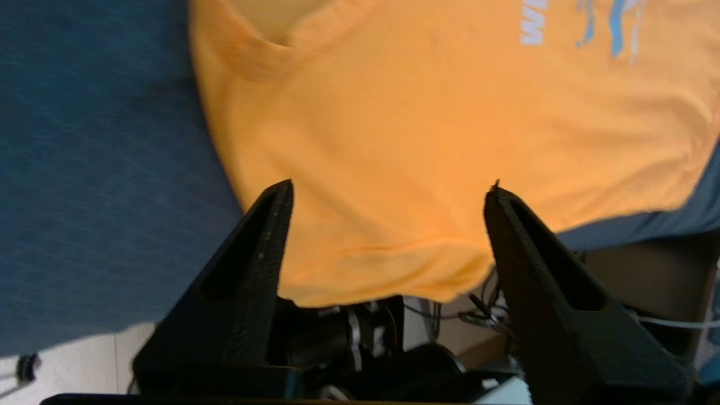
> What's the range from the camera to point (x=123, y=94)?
Around 12.2 centimetres.
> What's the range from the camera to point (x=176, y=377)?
Around 6.1 centimetres.
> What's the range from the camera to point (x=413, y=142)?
Around 20.1 centimetres.
